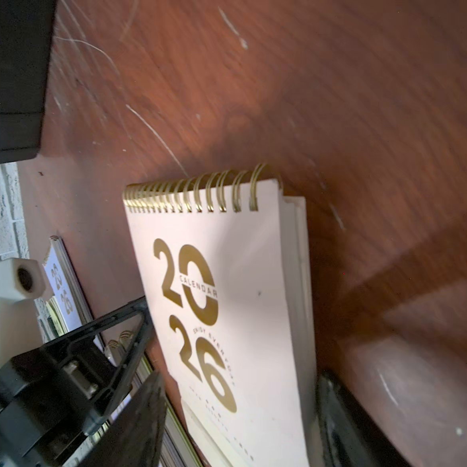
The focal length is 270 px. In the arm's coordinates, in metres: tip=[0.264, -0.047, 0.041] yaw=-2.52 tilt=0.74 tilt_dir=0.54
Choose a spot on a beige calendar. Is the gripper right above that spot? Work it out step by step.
Beige calendar: at (217, 227)
Going straight down, the gripper lands at: (268, 362)
Error right in the image ~ -0.028 m
Error up in the image ~ 0.045 m
Image right, in the arm's axes = (cos(yaw), sin(yaw)) = (cos(-2.52), sin(-2.52)) = (-0.813, -0.582)
Image up, in the arm's axes = (-sin(yaw), cos(yaw)) = (0.582, -0.813)
Move = error right * image right + error up * image up = -0.028 * (-0.813, -0.582) + 0.045 * (0.582, -0.813) = (0.049, -0.020) m
Goal = tip + move = (0.264, -0.047) + (0.049, -0.020) = (0.313, -0.067) m
Distance to move = sqrt(0.049**2 + (-0.020)**2) = 0.053 m
Lined up (within 0.02 m)? 0.053 >= 0.02, so no
